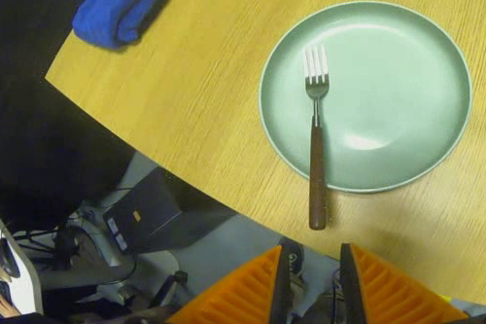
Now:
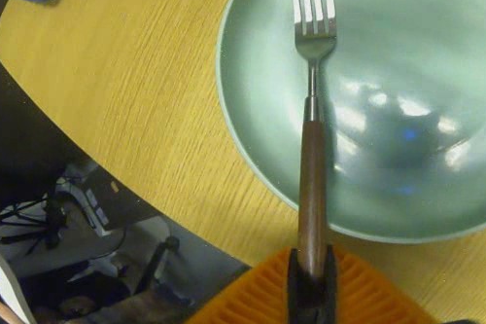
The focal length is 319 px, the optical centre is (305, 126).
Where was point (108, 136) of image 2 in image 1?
[174, 146]
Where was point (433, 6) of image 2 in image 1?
[385, 65]
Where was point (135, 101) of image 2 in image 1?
[198, 123]
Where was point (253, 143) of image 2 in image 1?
[281, 143]
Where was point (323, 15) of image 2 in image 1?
[321, 72]
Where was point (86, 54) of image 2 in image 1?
[156, 90]
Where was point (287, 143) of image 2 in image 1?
[302, 143]
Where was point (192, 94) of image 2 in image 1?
[239, 119]
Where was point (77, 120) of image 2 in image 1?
[146, 135]
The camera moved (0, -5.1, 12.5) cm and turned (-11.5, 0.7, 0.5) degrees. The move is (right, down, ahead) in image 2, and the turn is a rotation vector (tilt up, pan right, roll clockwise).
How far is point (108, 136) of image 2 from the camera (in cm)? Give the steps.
Same point in image 1: (174, 146)
Lens distortion: too large to triangulate
Estimated depth ≈ 21.9 cm
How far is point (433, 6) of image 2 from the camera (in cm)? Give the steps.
Same point in image 1: (385, 65)
Lens distortion: too large to triangulate
Estimated depth ≈ 16.4 cm
